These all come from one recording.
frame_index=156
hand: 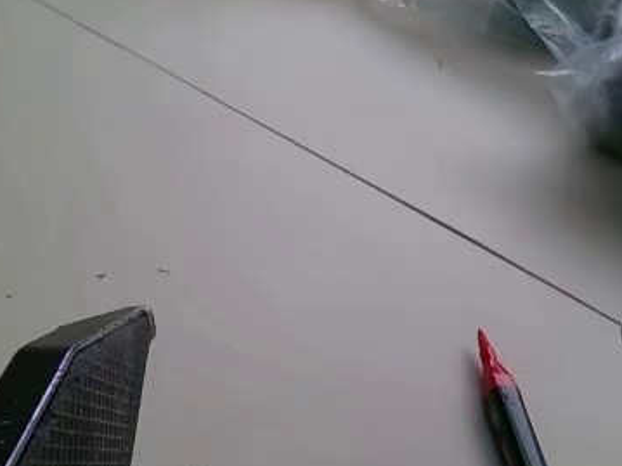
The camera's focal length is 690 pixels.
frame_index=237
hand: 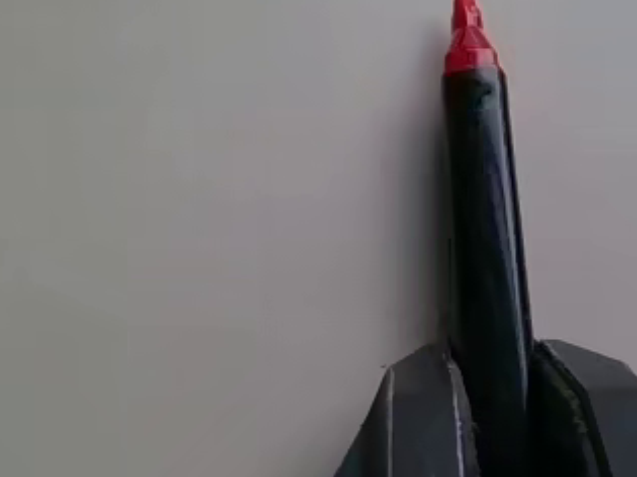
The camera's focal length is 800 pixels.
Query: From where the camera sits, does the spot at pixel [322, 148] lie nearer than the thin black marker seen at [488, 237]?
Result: No.
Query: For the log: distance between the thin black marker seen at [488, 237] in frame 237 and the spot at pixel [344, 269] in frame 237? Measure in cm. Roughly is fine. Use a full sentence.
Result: In the real scene, the thin black marker seen at [488, 237] in frame 237 and the spot at pixel [344, 269] in frame 237 are separated by 2 centimeters, point to point.
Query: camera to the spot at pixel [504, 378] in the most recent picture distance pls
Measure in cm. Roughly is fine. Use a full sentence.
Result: The distance between the lens and the spot at pixel [504, 378] in the most recent picture is 9 centimeters.
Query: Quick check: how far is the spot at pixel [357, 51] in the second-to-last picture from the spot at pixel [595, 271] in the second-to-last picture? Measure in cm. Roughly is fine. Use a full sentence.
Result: In the real scene, the spot at pixel [357, 51] in the second-to-last picture and the spot at pixel [595, 271] in the second-to-last picture are separated by 20 centimeters, point to point.
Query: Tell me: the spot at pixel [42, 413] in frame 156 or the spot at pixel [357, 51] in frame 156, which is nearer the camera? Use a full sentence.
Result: Checking the spot at pixel [42, 413] in frame 156 against the spot at pixel [357, 51] in frame 156, the one with less depth is the spot at pixel [42, 413] in frame 156.
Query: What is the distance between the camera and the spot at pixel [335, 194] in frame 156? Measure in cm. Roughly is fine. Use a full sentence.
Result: The depth of the spot at pixel [335, 194] in frame 156 is 30 centimeters.
